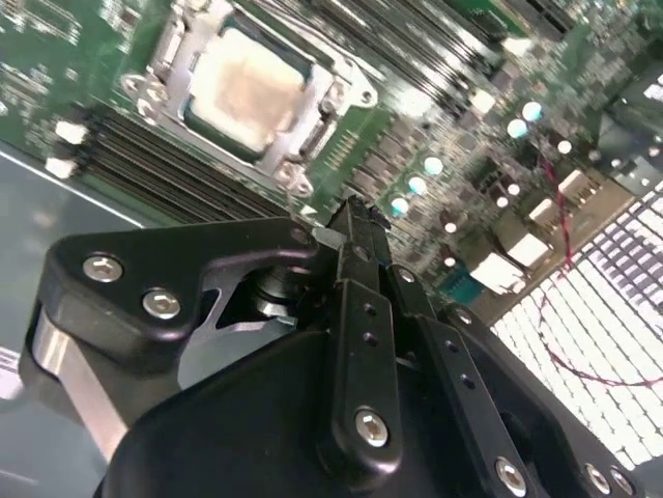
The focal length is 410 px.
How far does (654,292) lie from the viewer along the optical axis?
0.152 meters

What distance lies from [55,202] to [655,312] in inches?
10.34

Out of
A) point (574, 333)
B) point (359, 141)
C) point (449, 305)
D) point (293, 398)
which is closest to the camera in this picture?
point (293, 398)

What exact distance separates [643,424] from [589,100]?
0.139 metres

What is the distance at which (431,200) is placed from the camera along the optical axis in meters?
0.218

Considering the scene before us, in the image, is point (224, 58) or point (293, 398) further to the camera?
point (224, 58)

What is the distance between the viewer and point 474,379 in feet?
0.278

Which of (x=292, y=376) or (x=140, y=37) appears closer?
(x=292, y=376)

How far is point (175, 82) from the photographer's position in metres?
0.183

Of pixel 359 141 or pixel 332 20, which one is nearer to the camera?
pixel 332 20

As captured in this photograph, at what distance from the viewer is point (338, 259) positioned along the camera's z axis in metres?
0.114

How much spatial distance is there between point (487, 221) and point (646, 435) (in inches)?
4.72

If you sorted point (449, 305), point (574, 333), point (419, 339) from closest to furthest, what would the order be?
point (419, 339) → point (449, 305) → point (574, 333)

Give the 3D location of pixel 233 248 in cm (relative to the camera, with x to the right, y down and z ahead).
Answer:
(-2.1, 0.0, 9.2)

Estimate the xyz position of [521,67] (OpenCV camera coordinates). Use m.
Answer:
(0.086, -0.080, 0.182)

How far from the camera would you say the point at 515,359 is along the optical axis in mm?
106

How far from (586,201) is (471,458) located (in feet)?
0.578

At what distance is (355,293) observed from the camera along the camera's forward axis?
9.4 centimetres

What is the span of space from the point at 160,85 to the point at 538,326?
0.673ft

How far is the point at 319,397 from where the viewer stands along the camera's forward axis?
7.1cm

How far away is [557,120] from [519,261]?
0.229 feet

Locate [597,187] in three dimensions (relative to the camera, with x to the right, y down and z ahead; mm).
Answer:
(128, -29, 195)

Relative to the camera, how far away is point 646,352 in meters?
0.143
